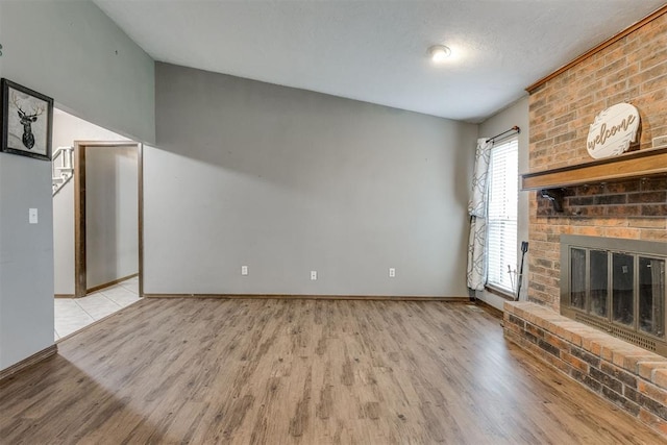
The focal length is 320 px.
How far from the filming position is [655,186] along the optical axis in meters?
2.00

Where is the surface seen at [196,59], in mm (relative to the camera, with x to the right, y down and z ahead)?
(-1696, -2012, 3977)

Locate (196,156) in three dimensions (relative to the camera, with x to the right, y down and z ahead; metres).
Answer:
(-1.86, -0.89, 4.36)

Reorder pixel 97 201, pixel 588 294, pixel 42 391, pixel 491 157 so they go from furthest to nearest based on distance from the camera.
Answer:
pixel 97 201
pixel 491 157
pixel 588 294
pixel 42 391

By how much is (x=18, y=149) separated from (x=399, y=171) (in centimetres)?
376

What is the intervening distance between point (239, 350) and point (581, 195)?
3.05m

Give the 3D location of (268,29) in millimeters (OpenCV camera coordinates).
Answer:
(-593, -1755, 2926)

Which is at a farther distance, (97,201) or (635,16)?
(97,201)

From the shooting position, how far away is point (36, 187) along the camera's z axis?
248 cm

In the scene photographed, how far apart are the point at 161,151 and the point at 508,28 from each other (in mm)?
4152

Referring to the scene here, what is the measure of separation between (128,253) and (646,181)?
6501 millimetres

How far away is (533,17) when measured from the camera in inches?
82.9

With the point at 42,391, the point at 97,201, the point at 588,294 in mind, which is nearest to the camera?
the point at 42,391

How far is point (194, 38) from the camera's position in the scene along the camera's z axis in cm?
339

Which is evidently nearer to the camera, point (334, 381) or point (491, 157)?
point (334, 381)

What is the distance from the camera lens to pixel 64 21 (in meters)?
2.68

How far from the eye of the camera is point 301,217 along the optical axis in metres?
4.34

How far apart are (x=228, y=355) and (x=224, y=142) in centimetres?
286

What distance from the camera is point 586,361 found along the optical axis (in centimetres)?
214

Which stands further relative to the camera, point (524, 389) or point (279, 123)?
point (279, 123)

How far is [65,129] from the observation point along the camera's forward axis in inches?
171

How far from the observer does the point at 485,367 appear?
7.99ft

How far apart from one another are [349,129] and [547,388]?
11.3ft
